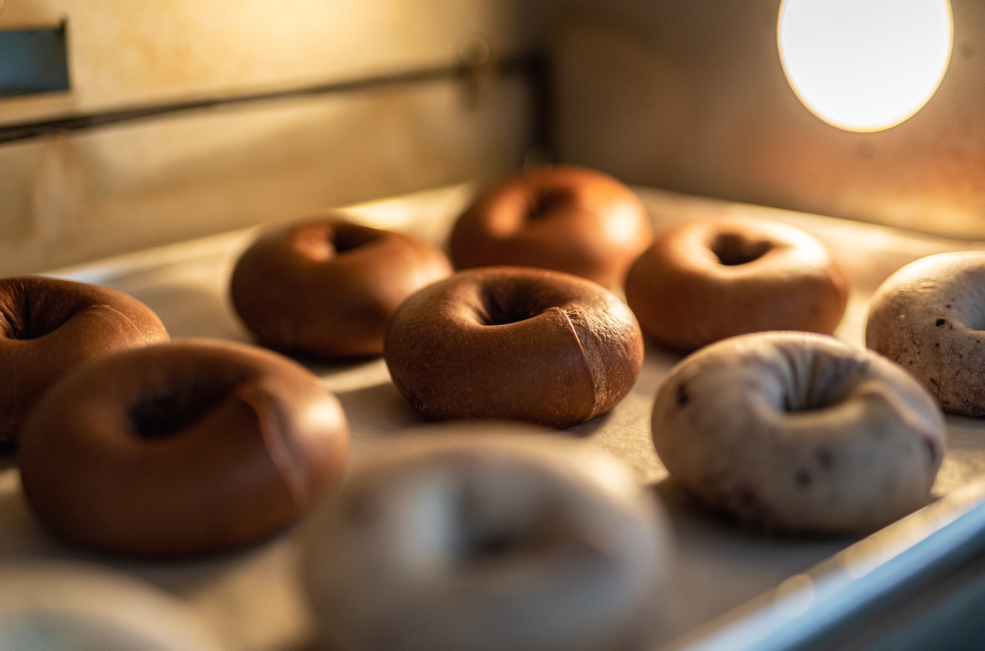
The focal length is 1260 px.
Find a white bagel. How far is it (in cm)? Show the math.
Pixel: (798, 433)
Endpoints: (654, 409), (941, 457)
Span in pixels = sqrt((941 - 654)^2 + (457 - 409)^2) = 291 px
Physical span: about 9.7 cm
Depth = focal length * physical span / span in pixels = 1260 * 9.7 / 291 = 42.0 cm
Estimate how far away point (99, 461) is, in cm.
41.1
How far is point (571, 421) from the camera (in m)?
0.51
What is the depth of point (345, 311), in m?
0.58
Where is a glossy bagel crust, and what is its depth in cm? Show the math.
Pixel: (182, 449)
Endpoints: (22, 469), (344, 428)
Span in pixels = sqrt((344 - 22)^2 + (469 - 428)^2) = 325 px
Physical span: about 10.9 cm
Depth = focal length * physical span / span in pixels = 1260 * 10.9 / 325 = 42.3 cm
